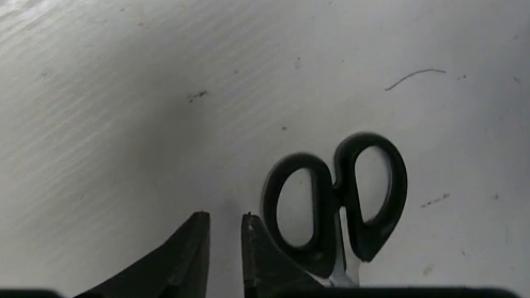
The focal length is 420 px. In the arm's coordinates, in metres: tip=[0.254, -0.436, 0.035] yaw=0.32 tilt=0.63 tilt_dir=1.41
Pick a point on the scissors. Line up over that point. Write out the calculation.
Scissors: at (320, 256)
Going straight down, the gripper lands at: (210, 202)
Gap right in the image ~ 0.047 m
Gap up in the image ~ -0.029 m
Image right, in the arm's axes = (cos(yaw), sin(yaw)) = (cos(0.32), sin(0.32)) = (0.949, 0.315)
Image up, in the arm's axes = (-sin(yaw), cos(yaw)) = (-0.315, 0.949)
Move = gap right * image right + gap up * image up = 0.047 * (0.949, 0.315) + (-0.029) * (-0.315, 0.949) = (0.054, -0.013) m
Target = tip + move = (0.254, -0.436) + (0.054, -0.013) = (0.308, -0.449) m
Distance to move = sqrt(0.054**2 + (-0.013)**2) = 0.056 m
Already lined up (within 0.02 m)? 0.056 >= 0.02, so no
